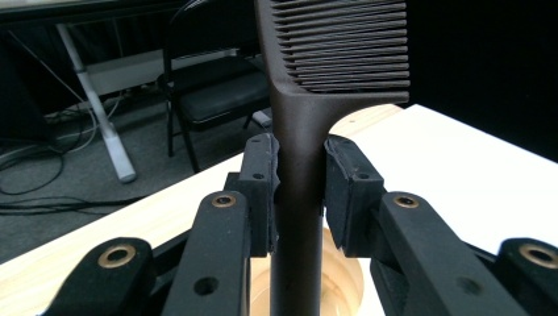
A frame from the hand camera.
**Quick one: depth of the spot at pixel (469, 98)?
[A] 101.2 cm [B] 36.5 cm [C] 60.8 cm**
A

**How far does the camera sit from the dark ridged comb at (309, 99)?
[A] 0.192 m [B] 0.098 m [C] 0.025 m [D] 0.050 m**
B

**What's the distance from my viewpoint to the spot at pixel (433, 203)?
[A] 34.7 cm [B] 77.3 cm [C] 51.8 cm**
A

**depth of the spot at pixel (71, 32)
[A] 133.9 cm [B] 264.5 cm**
A

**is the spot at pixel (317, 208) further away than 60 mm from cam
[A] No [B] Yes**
B

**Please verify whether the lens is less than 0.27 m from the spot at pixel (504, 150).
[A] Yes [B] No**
B

